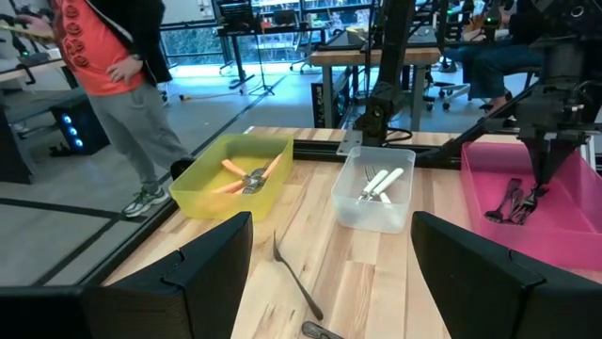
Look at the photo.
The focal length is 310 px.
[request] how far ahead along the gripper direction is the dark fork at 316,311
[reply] around 21.1cm
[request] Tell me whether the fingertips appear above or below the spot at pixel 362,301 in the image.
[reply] above
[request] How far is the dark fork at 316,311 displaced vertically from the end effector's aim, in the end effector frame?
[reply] 24.6cm down
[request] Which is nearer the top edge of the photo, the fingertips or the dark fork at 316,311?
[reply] the fingertips
